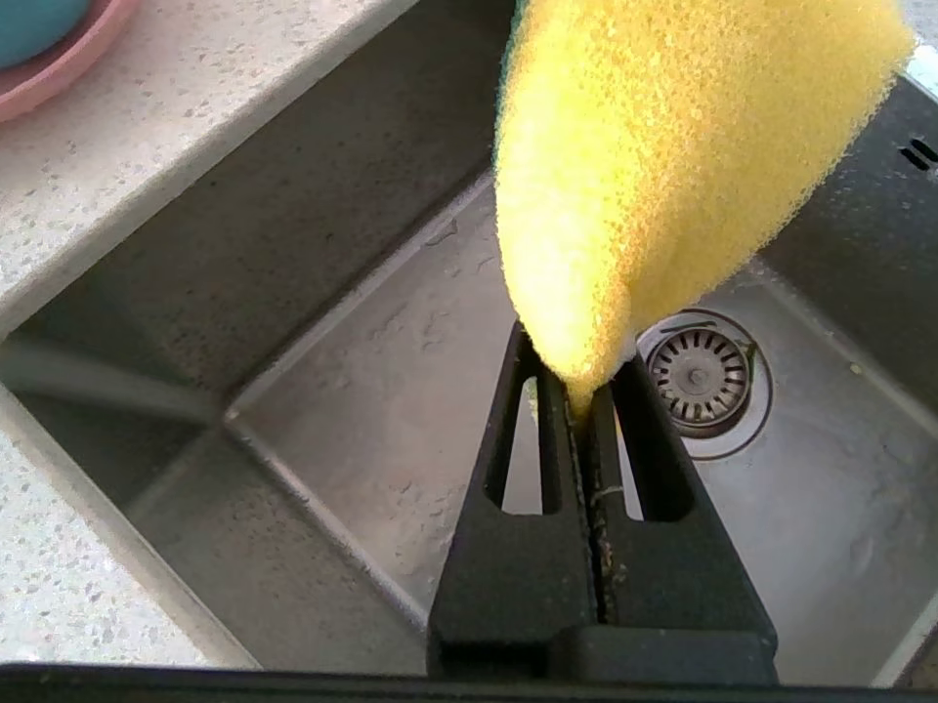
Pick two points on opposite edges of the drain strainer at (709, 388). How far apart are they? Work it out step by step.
Real size ~ 8.0 cm
Opposite edges: (680, 330), (725, 420)
Apparent size = sqrt((725 - 680)**2 + (420 - 330)**2) = 101 px
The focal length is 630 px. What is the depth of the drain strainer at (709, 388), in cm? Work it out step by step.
Distance from the camera = focal length * real size / apparent size = 630 * 8.0 / 101 = 49.9 cm
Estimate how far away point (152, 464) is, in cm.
39.7
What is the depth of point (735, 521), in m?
0.473
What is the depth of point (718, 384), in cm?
50.3
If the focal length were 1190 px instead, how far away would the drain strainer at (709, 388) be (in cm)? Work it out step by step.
Distance from the camera = focal length * real size / apparent size = 1190 * 8.0 / 101 = 94.3 cm
